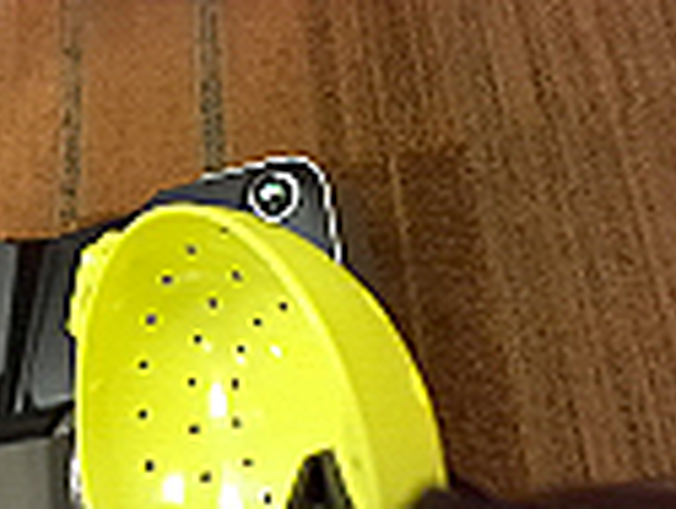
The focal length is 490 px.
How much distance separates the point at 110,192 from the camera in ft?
2.981

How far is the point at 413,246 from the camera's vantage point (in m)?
0.750

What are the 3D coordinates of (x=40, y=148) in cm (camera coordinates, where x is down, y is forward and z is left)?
(-22.3, 97.7, 62.5)

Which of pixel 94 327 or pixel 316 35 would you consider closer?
pixel 94 327

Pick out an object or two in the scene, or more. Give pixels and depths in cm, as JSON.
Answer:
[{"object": "yellow-green bowl", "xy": [235, 381], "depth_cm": 19.5}]

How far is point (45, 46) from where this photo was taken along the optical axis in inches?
40.90

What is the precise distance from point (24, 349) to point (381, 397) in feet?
1.859

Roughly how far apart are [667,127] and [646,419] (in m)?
0.395

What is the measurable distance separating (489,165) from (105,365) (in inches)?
26.64

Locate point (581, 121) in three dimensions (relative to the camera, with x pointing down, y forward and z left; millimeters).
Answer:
(-192, 739, -350)

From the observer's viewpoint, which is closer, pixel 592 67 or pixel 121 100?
pixel 592 67

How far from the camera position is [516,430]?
671 millimetres

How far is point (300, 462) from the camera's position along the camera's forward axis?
0.172m

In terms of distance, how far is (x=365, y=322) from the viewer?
14.2 centimetres

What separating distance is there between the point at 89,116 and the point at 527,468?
0.990 metres

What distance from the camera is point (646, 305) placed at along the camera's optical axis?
673mm

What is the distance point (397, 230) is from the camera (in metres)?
0.760
